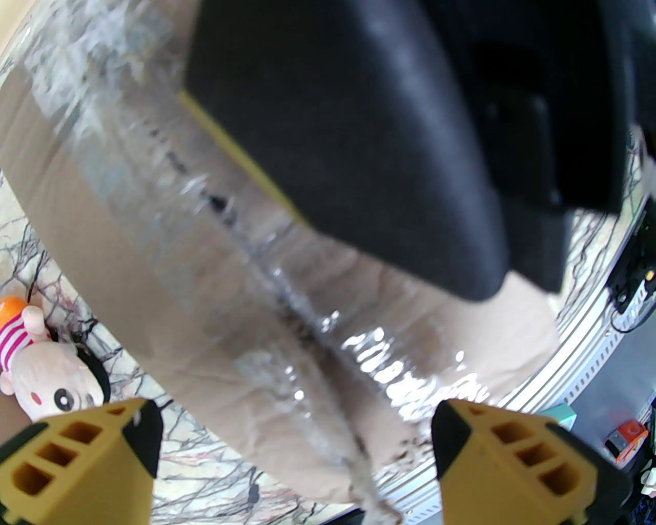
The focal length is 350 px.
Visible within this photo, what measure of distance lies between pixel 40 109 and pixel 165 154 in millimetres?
55

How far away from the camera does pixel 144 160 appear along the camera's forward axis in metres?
0.085

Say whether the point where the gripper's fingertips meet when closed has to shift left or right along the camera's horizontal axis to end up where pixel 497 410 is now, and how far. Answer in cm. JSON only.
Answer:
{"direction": "right", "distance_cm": 5.9}

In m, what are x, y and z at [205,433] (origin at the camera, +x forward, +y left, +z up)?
(0.317, 0.098, -0.193)

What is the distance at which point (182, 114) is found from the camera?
82mm

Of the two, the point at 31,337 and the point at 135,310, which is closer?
the point at 135,310

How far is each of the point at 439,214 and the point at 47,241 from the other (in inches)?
4.62

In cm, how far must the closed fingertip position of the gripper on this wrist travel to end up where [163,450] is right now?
34.1

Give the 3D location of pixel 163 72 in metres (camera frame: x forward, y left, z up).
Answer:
(0.079, 0.037, 0.049)

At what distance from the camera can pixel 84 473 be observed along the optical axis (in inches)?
1.89

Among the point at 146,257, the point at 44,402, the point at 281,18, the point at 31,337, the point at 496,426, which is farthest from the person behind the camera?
the point at 31,337

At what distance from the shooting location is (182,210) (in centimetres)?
8.8

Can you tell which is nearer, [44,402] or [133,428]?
[133,428]

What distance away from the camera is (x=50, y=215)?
0.090 metres

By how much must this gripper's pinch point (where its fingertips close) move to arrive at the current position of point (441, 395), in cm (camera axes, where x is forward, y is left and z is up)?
(1.4, -5.6, -0.5)

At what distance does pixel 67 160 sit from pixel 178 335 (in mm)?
65

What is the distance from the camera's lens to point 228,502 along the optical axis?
34.9 centimetres

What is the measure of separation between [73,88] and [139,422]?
0.334 feet

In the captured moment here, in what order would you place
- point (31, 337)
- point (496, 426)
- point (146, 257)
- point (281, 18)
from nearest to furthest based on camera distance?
point (281, 18) → point (496, 426) → point (146, 257) → point (31, 337)

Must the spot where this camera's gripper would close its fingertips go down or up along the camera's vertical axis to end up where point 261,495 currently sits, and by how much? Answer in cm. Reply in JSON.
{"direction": "down", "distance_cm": 25.6}

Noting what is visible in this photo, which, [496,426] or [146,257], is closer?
[496,426]

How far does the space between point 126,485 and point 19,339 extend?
0.292 meters

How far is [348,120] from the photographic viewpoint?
3.3 cm

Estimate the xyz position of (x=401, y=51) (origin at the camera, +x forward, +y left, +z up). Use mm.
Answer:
(23, -8, 16)

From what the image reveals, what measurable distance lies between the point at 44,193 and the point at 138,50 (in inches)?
2.18

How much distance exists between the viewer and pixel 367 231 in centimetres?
4.9

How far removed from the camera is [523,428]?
6.3cm
